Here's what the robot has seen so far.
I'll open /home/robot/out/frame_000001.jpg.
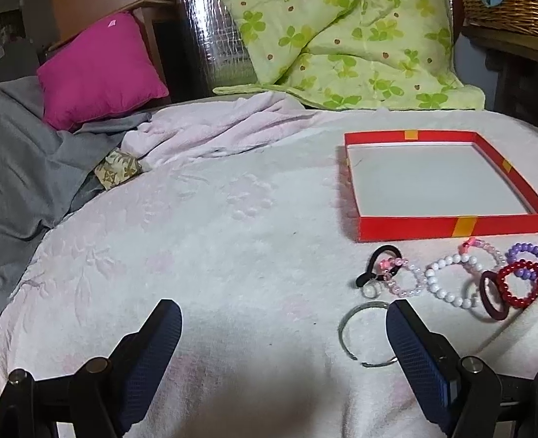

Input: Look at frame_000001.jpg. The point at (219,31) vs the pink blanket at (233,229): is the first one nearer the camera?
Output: No.
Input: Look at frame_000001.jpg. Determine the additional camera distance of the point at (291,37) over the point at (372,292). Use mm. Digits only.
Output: 582
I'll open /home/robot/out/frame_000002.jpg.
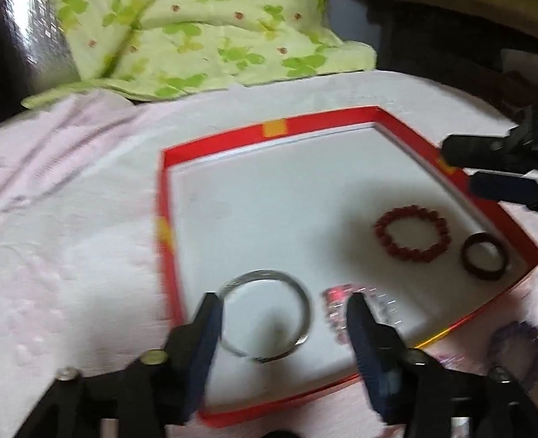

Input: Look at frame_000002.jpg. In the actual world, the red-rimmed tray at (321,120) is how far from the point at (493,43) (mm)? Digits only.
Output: 754
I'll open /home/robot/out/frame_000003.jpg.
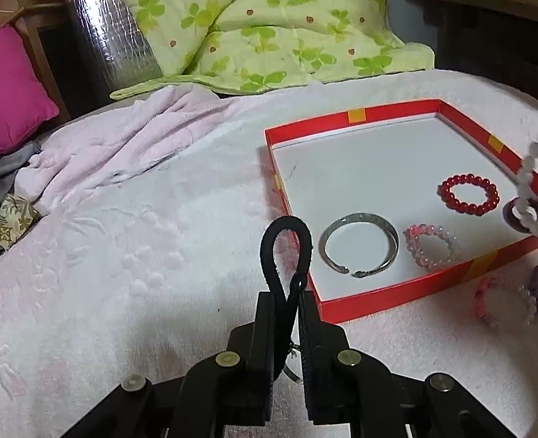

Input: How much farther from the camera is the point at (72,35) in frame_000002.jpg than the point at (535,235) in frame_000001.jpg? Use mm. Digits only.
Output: 281
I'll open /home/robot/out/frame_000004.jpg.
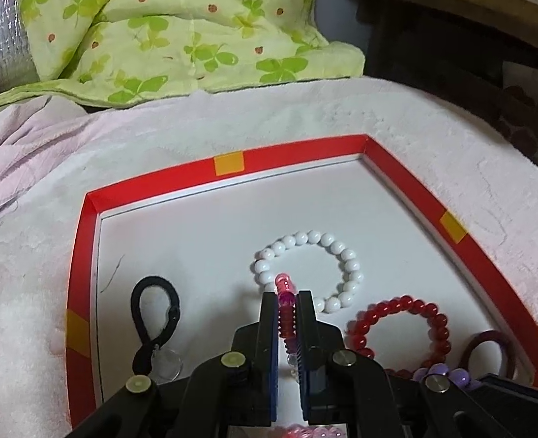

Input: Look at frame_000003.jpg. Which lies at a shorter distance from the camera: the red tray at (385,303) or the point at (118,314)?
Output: red tray at (385,303)
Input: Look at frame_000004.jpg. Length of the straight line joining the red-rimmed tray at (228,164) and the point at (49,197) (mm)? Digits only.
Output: 221
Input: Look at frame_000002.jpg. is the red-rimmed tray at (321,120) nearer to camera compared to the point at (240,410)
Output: No.
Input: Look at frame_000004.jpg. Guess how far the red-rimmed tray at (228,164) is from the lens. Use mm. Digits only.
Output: 253
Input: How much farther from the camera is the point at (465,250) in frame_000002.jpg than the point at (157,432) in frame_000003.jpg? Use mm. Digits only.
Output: 139
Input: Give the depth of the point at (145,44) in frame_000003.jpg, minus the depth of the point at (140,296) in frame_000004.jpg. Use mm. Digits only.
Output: 584
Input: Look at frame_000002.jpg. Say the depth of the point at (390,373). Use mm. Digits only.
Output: 70
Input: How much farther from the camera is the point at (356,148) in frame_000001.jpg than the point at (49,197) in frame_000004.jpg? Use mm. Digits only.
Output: 234
